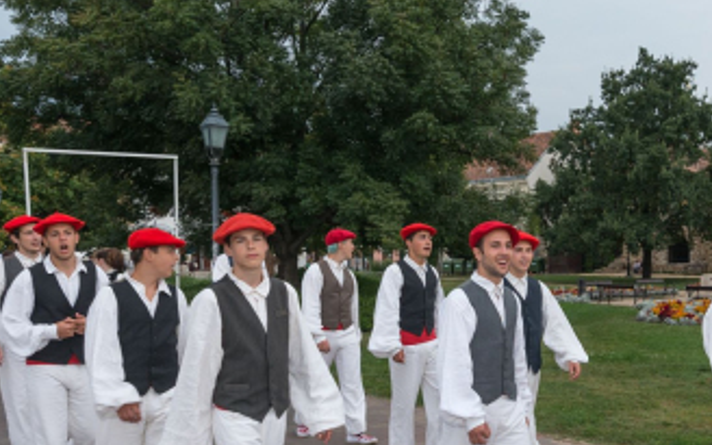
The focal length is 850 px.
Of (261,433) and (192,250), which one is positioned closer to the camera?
(261,433)

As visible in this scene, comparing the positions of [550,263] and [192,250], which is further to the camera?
[550,263]

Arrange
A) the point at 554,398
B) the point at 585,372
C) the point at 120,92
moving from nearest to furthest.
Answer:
the point at 554,398, the point at 585,372, the point at 120,92

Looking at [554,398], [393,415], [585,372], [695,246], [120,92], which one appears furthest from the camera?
[695,246]

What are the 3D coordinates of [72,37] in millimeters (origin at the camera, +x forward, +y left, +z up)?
(23077, 6869, 4506)

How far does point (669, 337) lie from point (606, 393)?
659 centimetres

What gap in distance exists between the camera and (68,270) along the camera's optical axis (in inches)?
237

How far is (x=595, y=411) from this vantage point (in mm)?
8678

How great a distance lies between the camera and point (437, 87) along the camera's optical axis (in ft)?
65.1

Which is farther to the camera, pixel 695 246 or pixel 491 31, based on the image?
pixel 695 246

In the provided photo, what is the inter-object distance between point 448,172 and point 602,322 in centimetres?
635

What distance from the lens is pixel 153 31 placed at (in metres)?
20.4

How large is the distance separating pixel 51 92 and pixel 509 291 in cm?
2011

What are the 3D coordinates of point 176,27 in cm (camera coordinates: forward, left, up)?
(1982, 375, 419)

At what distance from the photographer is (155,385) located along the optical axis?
4824 mm

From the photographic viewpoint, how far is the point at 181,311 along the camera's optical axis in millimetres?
5059

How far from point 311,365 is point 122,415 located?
110cm

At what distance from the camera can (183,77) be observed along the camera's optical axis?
67.2 feet

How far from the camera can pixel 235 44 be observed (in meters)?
20.4

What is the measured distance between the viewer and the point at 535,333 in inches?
202

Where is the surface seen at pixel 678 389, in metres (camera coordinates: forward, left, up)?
(9.88, -4.00, -2.06)

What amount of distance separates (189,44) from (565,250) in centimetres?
2663

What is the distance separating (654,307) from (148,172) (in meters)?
13.9
